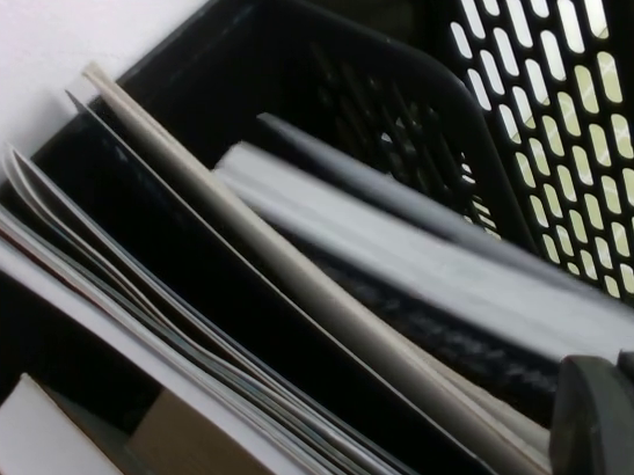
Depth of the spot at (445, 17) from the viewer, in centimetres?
Approx. 32.9 cm

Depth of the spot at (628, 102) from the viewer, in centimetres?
Approx. 28.3 cm

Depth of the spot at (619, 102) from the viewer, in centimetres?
Approx. 29.2 cm

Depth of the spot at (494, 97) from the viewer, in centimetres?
Approx. 34.9 cm

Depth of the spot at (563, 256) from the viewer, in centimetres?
Approx. 41.5 cm

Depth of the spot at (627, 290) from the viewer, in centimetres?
Approx. 40.5 cm

